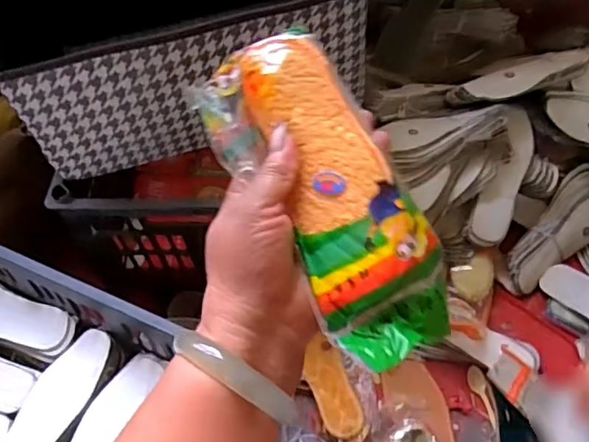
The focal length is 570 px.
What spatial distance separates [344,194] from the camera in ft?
1.03

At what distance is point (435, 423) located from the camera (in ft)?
2.62

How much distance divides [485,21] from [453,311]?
529 millimetres

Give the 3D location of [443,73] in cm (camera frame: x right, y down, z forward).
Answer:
(27.8, -27.6, 107.3)

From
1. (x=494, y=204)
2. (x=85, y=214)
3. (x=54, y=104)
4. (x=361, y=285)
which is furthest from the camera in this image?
(x=494, y=204)

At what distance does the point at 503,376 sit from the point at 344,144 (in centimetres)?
57.0

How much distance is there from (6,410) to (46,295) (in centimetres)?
13.6

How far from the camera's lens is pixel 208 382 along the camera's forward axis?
0.895 feet

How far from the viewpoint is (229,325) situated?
0.28 m

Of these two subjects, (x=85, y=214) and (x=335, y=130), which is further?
(x=85, y=214)

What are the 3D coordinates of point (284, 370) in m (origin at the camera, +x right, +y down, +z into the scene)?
(-0.005, 0.078, 0.299)

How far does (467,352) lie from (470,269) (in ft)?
0.43

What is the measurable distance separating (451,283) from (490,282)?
0.06 metres

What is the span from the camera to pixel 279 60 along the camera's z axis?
0.33 m

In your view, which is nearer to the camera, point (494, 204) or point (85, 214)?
point (85, 214)

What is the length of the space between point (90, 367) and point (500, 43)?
86.0cm

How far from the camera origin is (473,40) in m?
1.04

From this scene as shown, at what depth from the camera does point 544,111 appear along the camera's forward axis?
0.93 m

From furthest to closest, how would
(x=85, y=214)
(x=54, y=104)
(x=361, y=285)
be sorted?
(x=85, y=214)
(x=54, y=104)
(x=361, y=285)

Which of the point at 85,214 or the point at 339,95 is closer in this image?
the point at 339,95

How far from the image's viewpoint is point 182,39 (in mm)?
611

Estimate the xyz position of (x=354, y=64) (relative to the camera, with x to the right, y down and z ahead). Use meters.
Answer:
(0.075, -0.194, 0.714)

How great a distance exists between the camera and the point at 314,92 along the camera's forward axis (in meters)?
0.32
